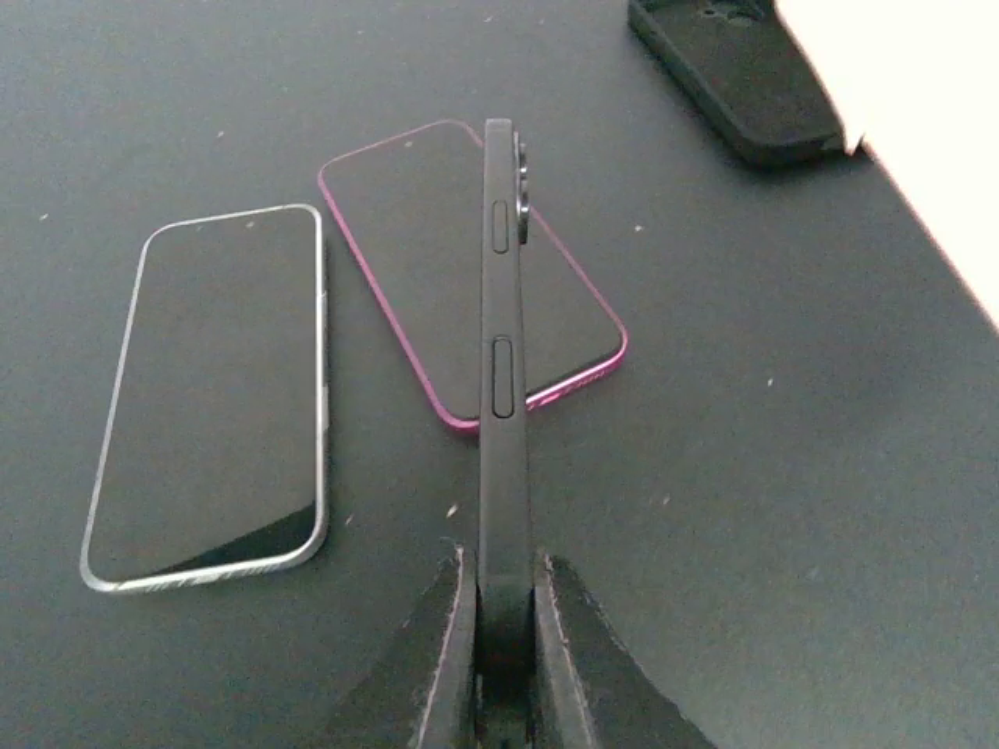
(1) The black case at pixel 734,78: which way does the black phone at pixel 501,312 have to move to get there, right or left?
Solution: Right.
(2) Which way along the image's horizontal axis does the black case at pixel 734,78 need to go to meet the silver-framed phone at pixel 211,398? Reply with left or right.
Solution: Left.
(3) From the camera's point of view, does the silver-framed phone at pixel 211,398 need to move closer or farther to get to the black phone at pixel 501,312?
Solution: Closer.
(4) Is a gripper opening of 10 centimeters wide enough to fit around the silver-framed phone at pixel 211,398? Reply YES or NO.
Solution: YES.
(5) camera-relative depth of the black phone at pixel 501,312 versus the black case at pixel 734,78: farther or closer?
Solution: Closer.
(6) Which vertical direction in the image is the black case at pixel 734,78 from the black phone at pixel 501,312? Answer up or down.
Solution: Up.
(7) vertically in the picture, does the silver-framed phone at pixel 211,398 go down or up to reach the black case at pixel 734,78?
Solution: Up.
